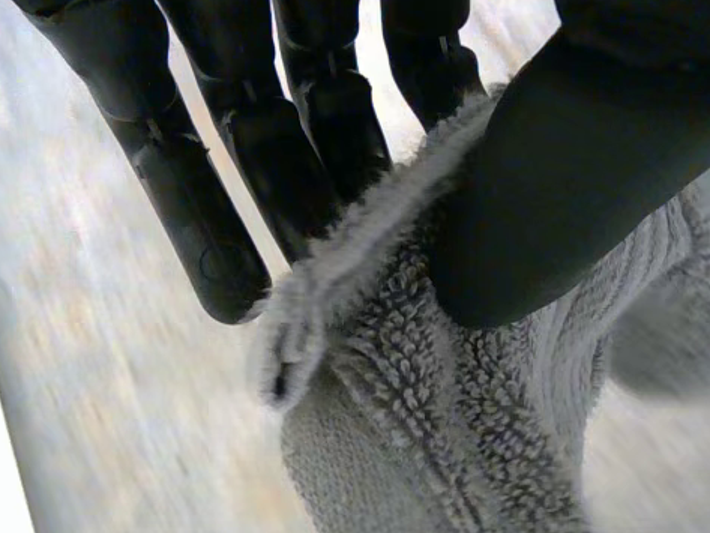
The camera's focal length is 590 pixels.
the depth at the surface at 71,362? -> 53.1cm.
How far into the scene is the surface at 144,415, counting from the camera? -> 50.6cm.
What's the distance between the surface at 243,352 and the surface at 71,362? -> 15.4cm.
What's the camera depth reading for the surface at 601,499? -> 43.3cm.
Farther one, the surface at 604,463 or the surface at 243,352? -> The surface at 243,352.
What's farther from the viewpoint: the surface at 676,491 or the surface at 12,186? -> The surface at 12,186.
